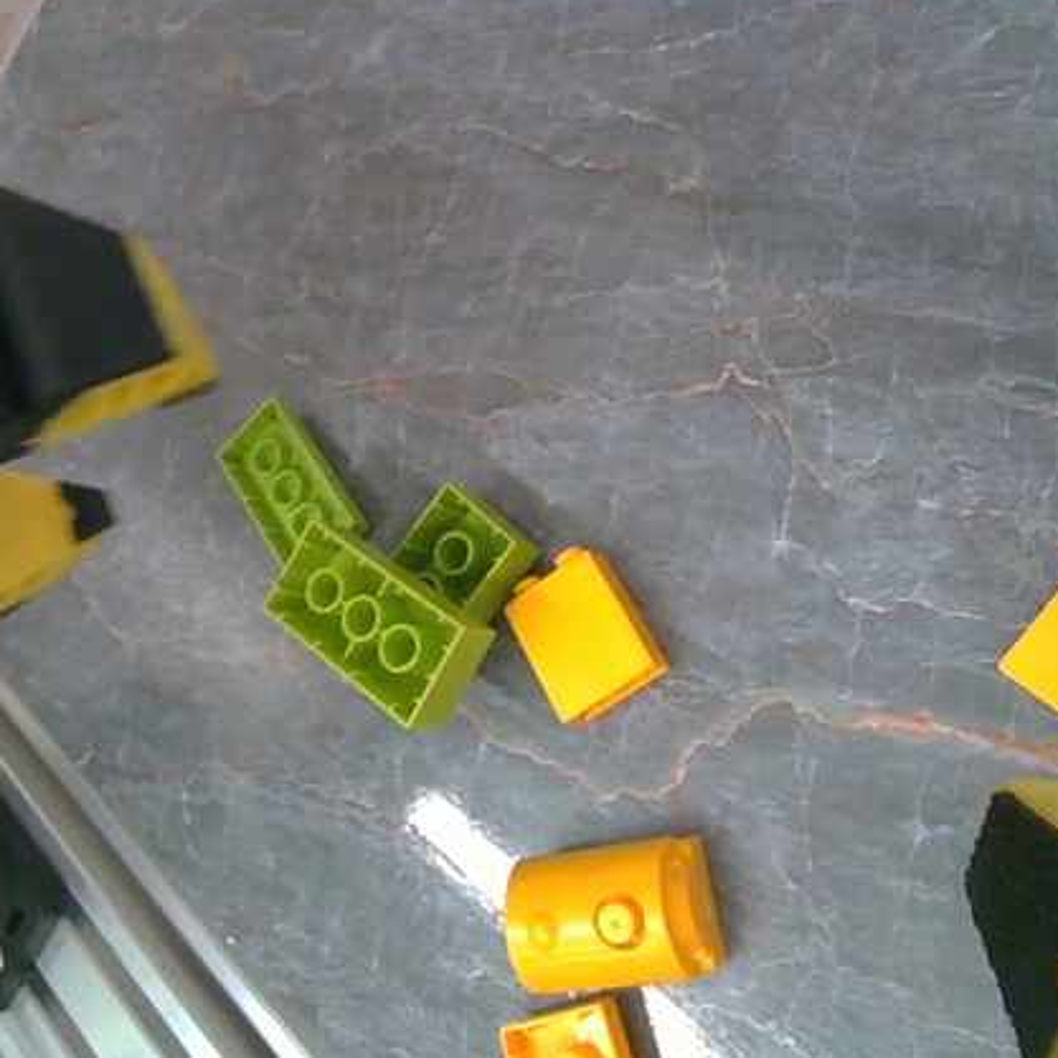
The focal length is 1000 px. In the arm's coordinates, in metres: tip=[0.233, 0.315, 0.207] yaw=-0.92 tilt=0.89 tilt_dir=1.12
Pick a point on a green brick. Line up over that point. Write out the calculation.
Green brick: at (407, 648)
Going straight down, the gripper lands at: (844, 787)
Offset right in the image ~ -0.109 m
Offset up in the image ~ 0.037 m
Image right, in the arm's axes = (cos(yaw), sin(yaw)) = (cos(-0.92), sin(-0.92)) = (0.606, -0.796)
Image up, in the arm's axes = (-sin(yaw), cos(yaw)) = (0.796, 0.606)
Move = offset right * image right + offset up * image up = -0.109 * (0.606, -0.796) + 0.037 * (0.796, 0.606) = (-0.037, 0.109) m
Goal = tip + move = (0.233, 0.315) + (-0.037, 0.109) = (0.196, 0.424) m
Length of the move = sqrt((-0.037)**2 + 0.109**2) = 0.115 m
Lined up to begin with (within 0.02 m)? 0.115 >= 0.02, so no
